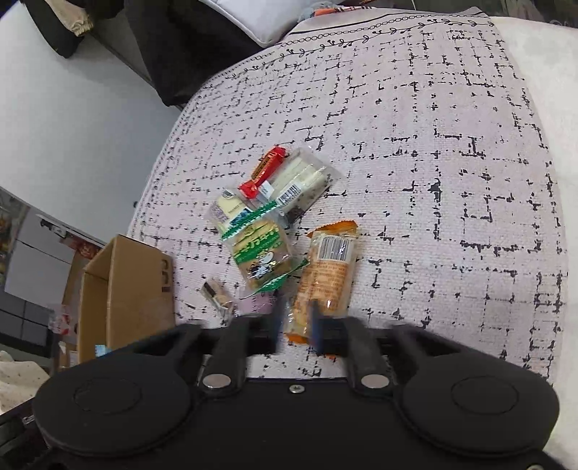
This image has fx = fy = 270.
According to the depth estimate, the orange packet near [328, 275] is 0.196 m from the camera.
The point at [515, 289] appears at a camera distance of 0.142 m.
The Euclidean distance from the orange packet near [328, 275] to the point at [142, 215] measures 0.414 m.
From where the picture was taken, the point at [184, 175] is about 0.416 m away.
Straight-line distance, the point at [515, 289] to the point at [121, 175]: 1.579 m.
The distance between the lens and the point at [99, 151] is 1.076 m.
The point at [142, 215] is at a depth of 0.452 m.
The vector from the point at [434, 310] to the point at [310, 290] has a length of 0.093 m.
